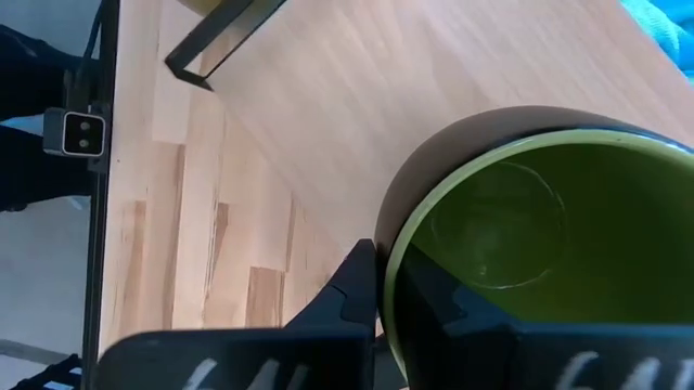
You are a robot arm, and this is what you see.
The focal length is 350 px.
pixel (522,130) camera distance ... 3.1 inches
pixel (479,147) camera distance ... 3.2 inches
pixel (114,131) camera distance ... 15.4 inches
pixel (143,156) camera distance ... 15.2 inches
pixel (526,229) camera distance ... 5.7 inches
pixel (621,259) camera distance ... 4.7 inches
